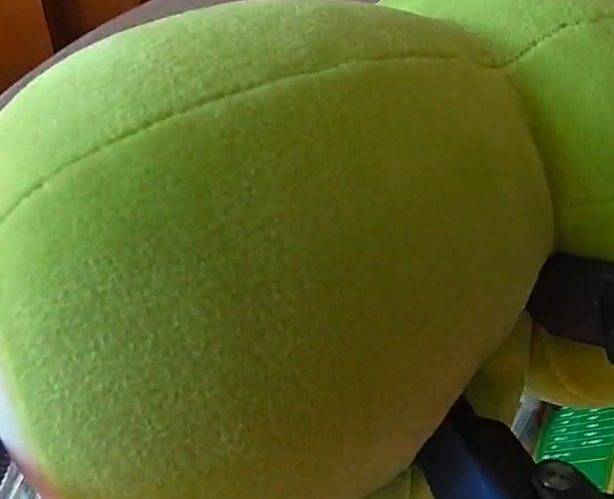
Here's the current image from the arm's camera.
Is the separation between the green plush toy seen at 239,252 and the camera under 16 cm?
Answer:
Yes.
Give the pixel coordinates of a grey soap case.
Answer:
No grey soap case in view, so I can't say.
